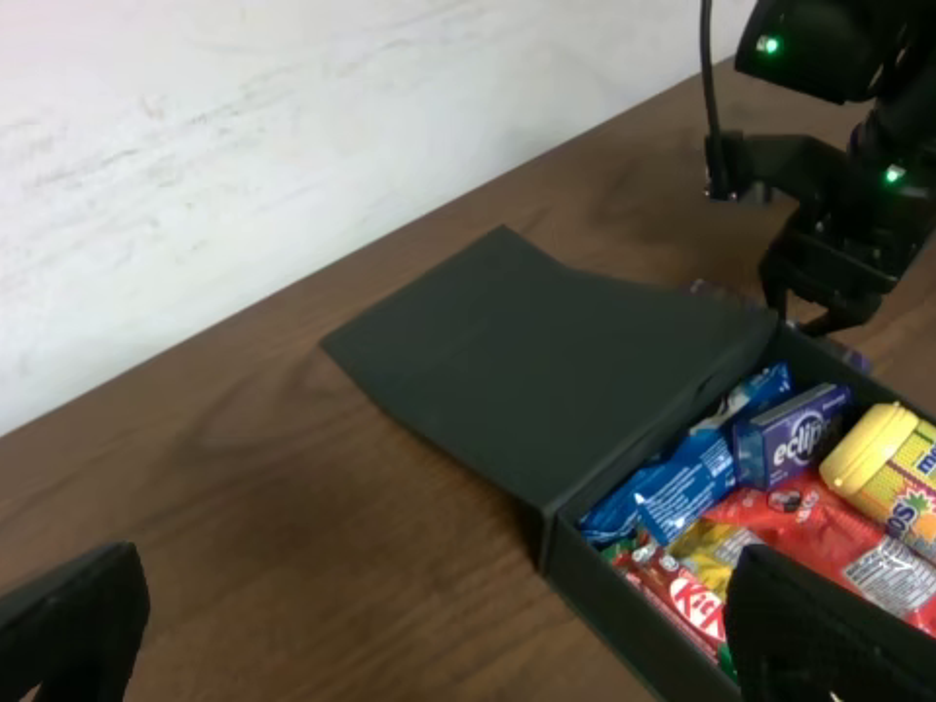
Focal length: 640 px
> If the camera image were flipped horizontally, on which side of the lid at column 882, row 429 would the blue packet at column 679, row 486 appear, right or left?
right
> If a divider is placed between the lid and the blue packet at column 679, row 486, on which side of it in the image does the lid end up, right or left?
right
